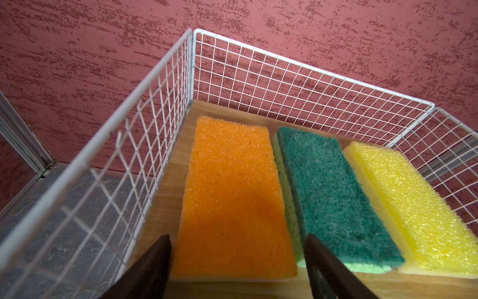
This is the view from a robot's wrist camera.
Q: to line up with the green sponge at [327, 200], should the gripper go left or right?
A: right
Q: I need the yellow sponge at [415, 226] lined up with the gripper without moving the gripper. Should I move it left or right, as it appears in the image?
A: left
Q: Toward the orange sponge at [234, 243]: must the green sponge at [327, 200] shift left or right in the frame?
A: left
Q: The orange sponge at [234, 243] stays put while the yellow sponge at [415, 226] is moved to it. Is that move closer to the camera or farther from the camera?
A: closer
